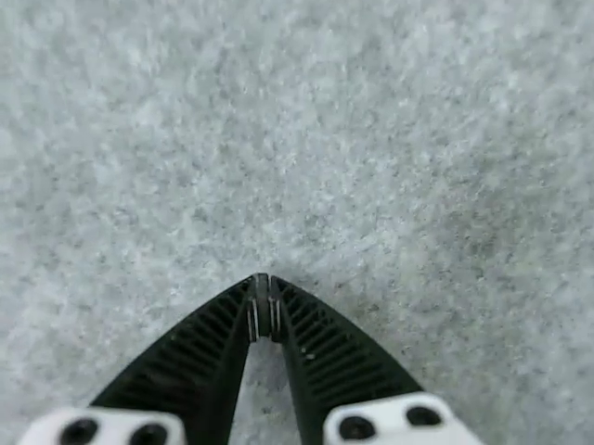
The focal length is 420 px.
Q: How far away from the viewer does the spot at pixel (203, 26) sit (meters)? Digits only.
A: 0.12
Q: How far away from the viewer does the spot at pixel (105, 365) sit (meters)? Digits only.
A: 0.13
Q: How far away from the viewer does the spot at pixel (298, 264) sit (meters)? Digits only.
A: 0.13
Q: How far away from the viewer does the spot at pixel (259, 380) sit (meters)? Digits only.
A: 0.14
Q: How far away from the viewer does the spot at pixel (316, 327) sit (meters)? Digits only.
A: 0.10
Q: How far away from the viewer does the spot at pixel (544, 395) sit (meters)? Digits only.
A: 0.15
